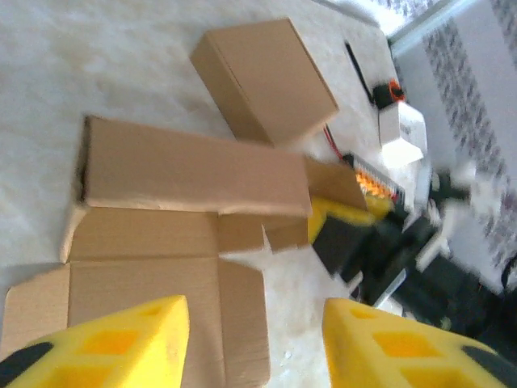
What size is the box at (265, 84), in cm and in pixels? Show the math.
Real span ≈ 15.7 cm
Edge pixels: (233, 27), (297, 141)
Span in the image = √((297 - 233)² + (141 - 27)²) = 131 px
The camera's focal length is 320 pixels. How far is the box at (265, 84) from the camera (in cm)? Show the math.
Distance = focal length × real span / span in the image = 320 × 15.7 / 131 = 38.4 cm
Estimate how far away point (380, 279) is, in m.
0.235
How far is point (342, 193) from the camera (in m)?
0.276
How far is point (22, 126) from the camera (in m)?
0.278
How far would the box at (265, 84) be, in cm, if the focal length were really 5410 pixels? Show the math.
Distance = focal length × real span / span in the image = 5410 × 15.7 / 131 = 648.4 cm
